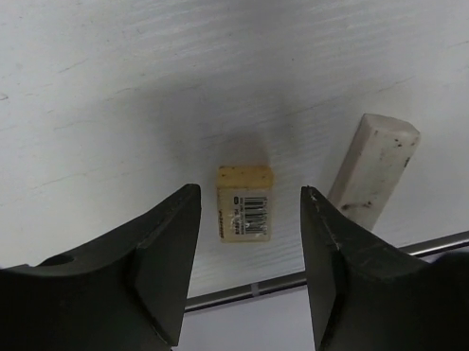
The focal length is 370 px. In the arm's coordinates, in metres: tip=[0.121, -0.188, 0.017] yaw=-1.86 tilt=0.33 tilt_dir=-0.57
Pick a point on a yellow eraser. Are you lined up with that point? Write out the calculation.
Yellow eraser: pixel (244, 200)
Spot straight below the gripper: (248, 193)
Error right in the picture ≈ -0.002 m
Error up in the picture ≈ -0.002 m
Picture right, in the arm's axes = (cos(yaw), sin(yaw)) = (cos(-1.86), sin(-1.86)) = (-0.285, -0.958)
Picture up, in the arm's axes = (-sin(yaw), cos(yaw)) = (0.958, -0.285)
Move = error right · picture right + error up · picture up = -0.002 · (-0.285, -0.958) + (-0.002) · (0.958, -0.285) = (-0.001, 0.002) m
Goal = tip + move = (0.121, -0.188) + (-0.001, 0.002) = (0.120, -0.186) m
Length of the move = √((-0.001)² + 0.002²) = 0.002 m
Lined up (within 0.02 m)? 0.002 < 0.02, so yes
